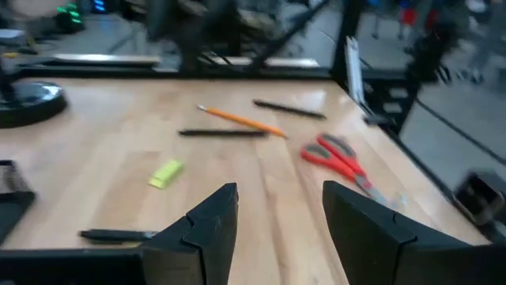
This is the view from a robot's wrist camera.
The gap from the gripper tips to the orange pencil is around 346 mm.
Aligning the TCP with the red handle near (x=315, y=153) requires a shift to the right.
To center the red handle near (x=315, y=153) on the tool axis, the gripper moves 79 mm right and 89 mm down.
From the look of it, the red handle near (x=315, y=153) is 386 mm from the camera.
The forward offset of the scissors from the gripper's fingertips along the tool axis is 253 mm.
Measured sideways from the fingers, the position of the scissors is 100 mm right.
